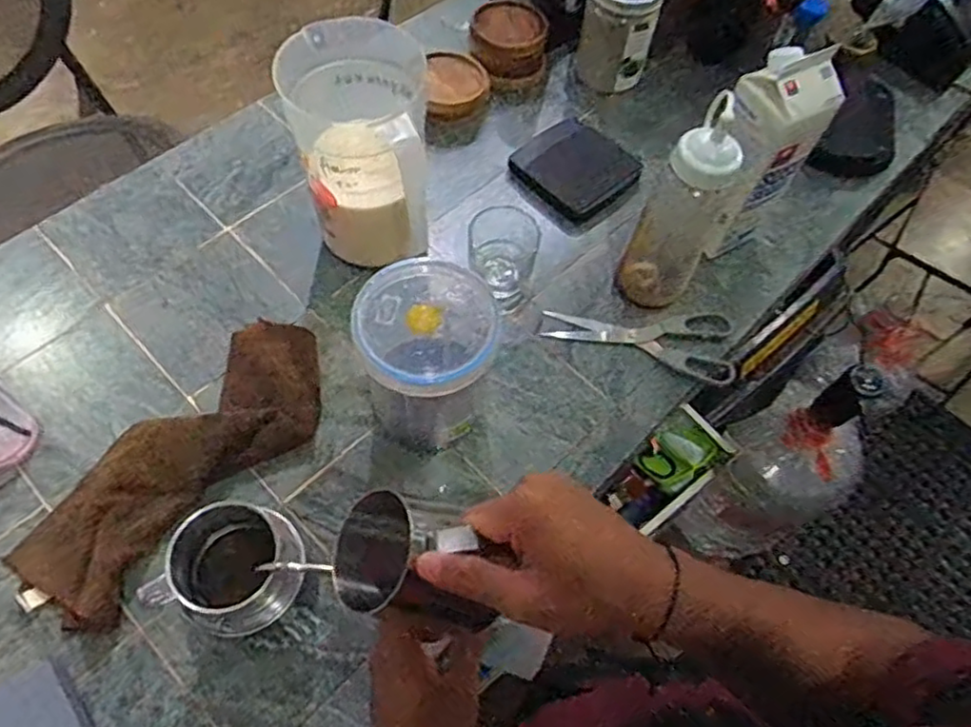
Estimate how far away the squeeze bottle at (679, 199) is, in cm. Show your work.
Opposite edges: (732, 92), (628, 301)
Actual size parallel to the image plane ≈ 22.8 cm
Size in the image = √((732 - 628)² + (301 - 92)²) = 233 px
Focal length ≈ 680 px
Depth = focal length × actual size / size in the image = 680 × 22.8 / 233 = 66.5 cm
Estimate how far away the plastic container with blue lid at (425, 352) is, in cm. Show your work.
Opposite edges: (427, 256), (427, 450)
Actual size parallel to the image plane ≈ 17.0 cm
Size in the image = 450 - 256 = 194 px
Depth = focal length × actual size / size in the image = 680 × 17.0 / 194 = 59.6 cm
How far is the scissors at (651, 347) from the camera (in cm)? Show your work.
Opposite edges: (537, 333), (725, 337)
Actual size parallel to the image plane ≈ 19.8 cm
Size in the image = √((725 - 537)² + (337 - 333)²) = 188 px
Depth = focal length × actual size / size in the image = 680 × 19.8 / 188 = 71.6 cm
